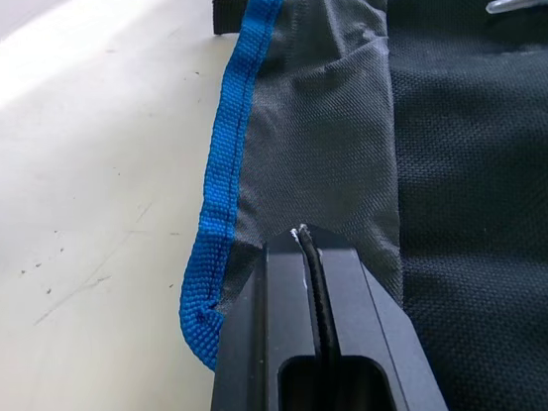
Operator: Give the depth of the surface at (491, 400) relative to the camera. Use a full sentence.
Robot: The surface at (491, 400) sits 7.7 cm from the camera.
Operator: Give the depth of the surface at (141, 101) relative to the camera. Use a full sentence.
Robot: The surface at (141, 101) sits 15.4 cm from the camera.
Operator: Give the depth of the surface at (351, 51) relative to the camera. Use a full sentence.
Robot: The surface at (351, 51) sits 14.0 cm from the camera.
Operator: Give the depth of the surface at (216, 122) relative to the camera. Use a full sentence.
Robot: The surface at (216, 122) sits 12.7 cm from the camera.
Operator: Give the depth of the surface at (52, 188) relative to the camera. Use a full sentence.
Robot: The surface at (52, 188) sits 13.6 cm from the camera.
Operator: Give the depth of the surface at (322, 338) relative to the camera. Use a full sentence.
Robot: The surface at (322, 338) sits 6.2 cm from the camera.
